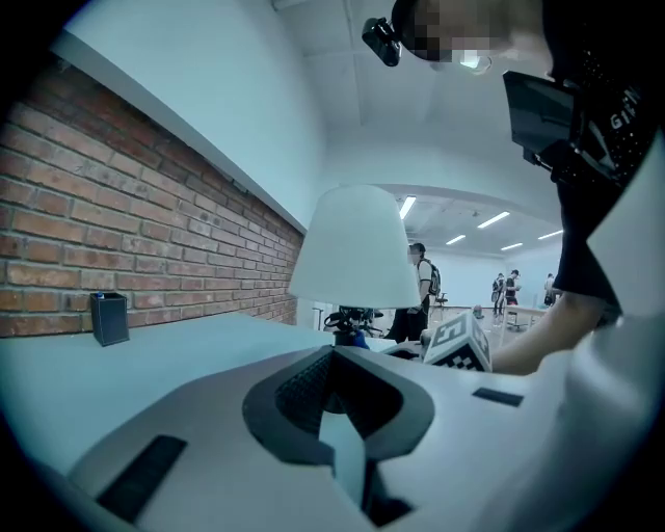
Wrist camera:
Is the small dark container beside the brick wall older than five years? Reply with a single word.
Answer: Unknown
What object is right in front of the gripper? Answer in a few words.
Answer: a lamp with a white shade
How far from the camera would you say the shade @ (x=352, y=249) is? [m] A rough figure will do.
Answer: About 0.2 meters.
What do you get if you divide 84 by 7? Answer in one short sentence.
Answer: 84 divided by 7 is 12.
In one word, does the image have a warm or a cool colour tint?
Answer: Cool
